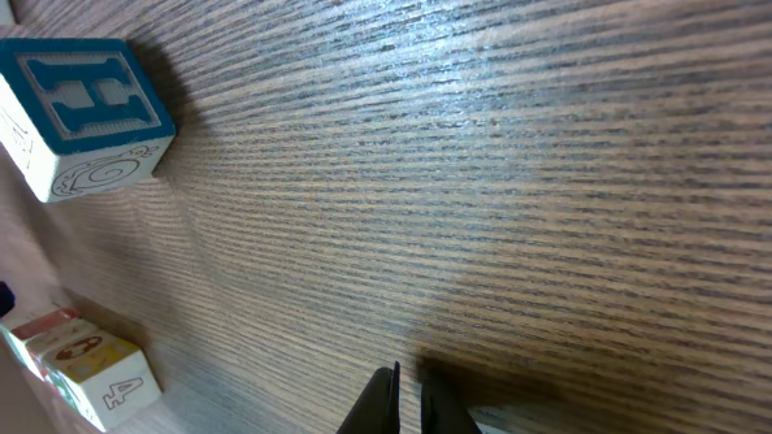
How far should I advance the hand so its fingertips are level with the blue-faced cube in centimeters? 3.0
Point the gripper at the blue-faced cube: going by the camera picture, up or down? up
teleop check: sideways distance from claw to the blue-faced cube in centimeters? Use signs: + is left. 7.9
